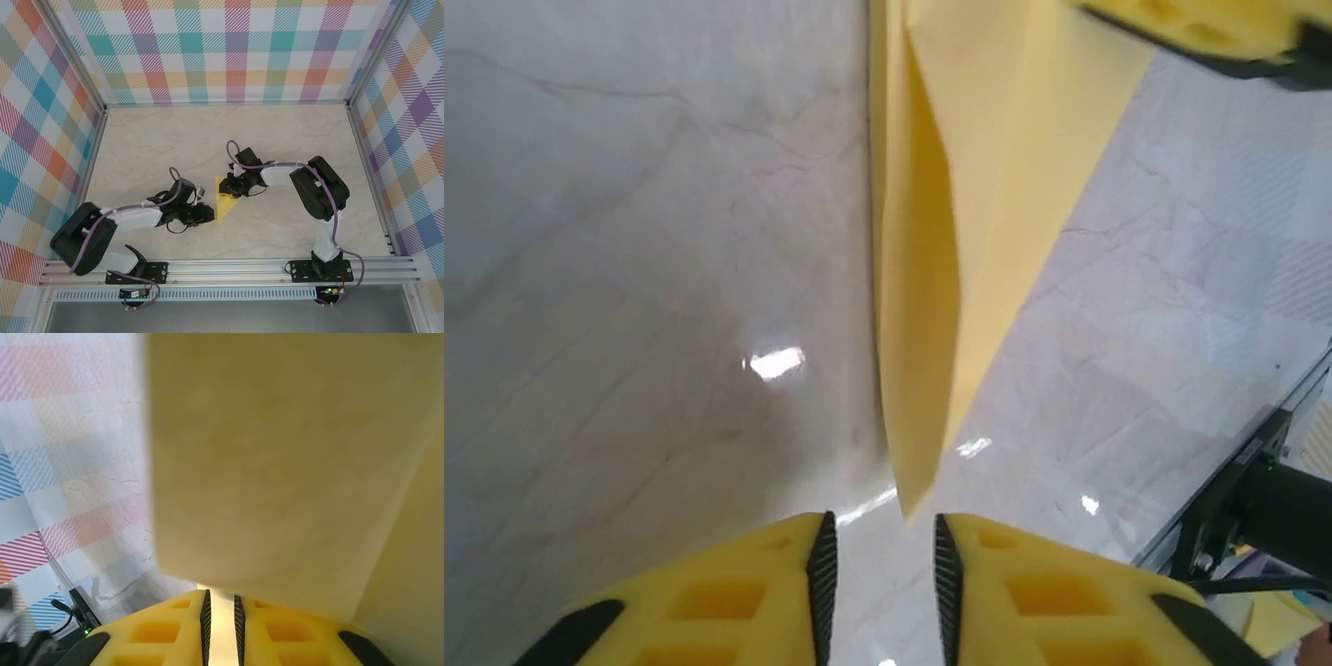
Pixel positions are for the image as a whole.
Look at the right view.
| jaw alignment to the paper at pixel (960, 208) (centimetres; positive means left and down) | -1.5, -4.7 |
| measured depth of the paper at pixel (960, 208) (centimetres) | 10.8 |
